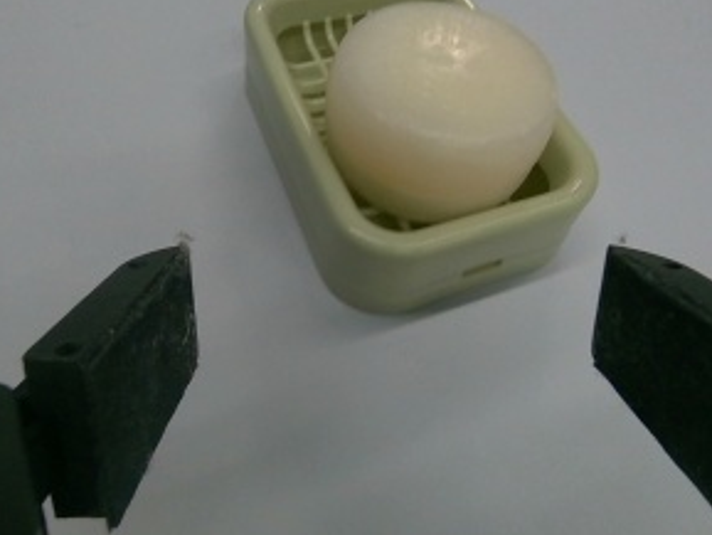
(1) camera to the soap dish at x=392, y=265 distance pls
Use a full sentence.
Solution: Measured from the camera, the soap dish at x=392, y=265 is 0.144m away.
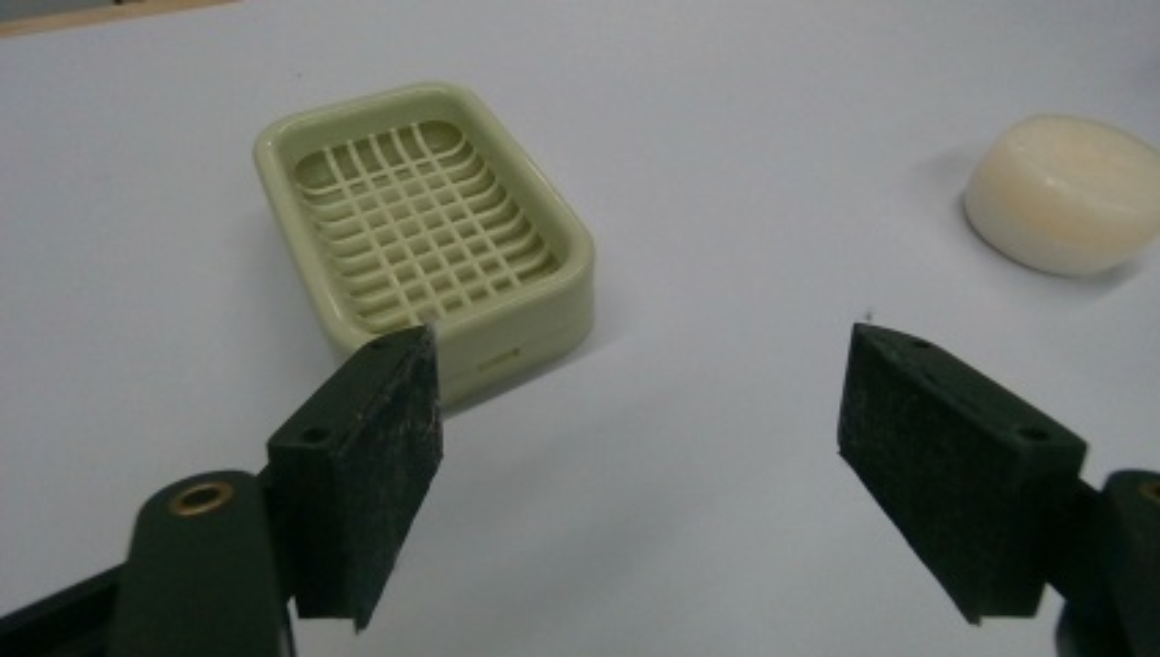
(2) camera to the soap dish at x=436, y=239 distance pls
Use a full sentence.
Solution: Measured from the camera, the soap dish at x=436, y=239 is 0.209m away.
